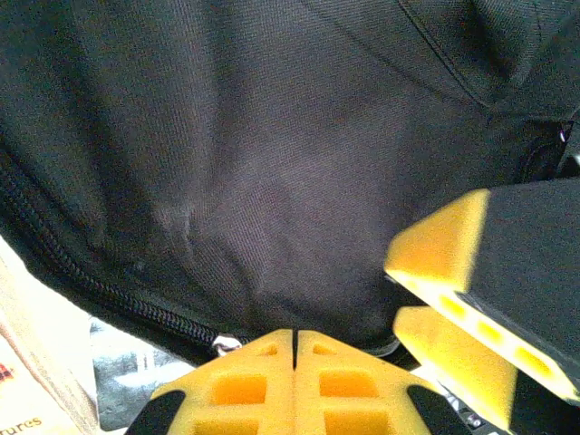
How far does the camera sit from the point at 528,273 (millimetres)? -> About 91 mm.
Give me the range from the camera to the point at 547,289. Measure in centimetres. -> Around 8.7 cm.
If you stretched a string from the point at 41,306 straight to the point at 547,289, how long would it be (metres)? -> About 0.254 m.
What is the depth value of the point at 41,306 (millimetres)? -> It's about 216 mm away.
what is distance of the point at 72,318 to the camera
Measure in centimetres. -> It's about 22.4 cm away.
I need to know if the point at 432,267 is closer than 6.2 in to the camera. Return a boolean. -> true
